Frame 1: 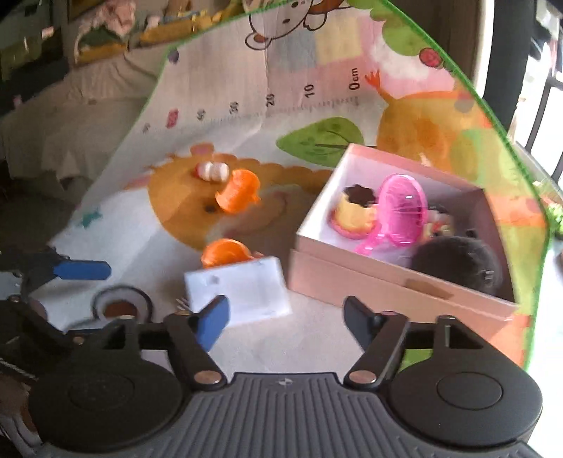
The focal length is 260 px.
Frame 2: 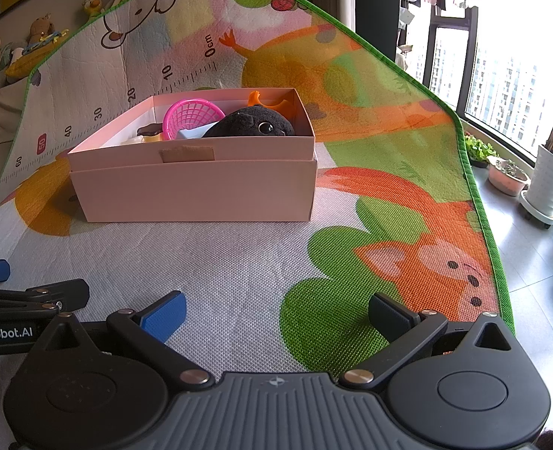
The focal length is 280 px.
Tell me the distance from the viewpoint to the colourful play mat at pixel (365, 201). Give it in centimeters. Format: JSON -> {"estimate_cm": 24.0}
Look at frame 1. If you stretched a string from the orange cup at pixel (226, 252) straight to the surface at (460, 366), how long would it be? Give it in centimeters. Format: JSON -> {"estimate_cm": 20.9}
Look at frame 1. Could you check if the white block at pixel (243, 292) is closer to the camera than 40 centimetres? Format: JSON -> {"estimate": true}
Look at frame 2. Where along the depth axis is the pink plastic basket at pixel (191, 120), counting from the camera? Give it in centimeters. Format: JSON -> {"estimate_cm": 28.3}
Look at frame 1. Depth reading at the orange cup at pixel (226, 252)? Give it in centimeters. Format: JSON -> {"estimate_cm": 23.4}
